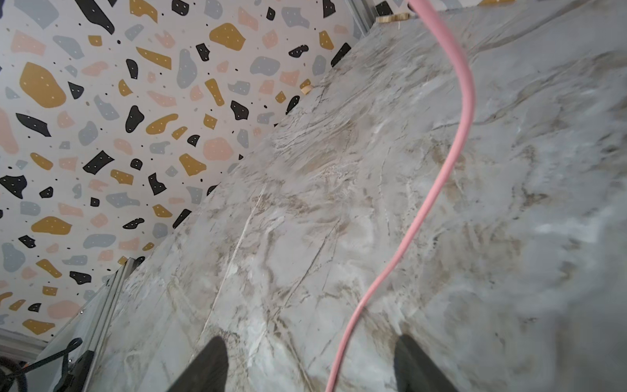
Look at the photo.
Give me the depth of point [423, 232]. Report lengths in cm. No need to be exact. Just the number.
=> 20
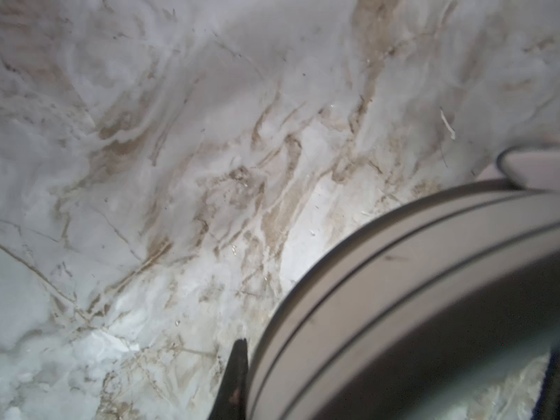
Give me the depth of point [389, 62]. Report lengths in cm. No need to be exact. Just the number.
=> 14
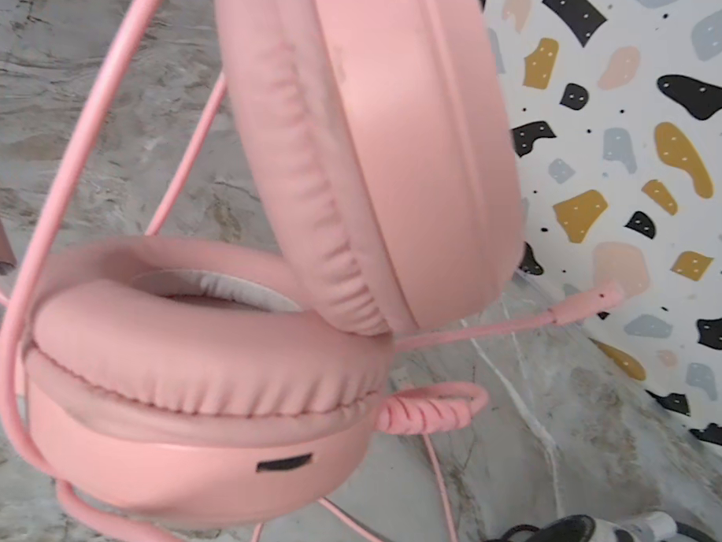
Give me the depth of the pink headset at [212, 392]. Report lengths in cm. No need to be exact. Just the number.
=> 13
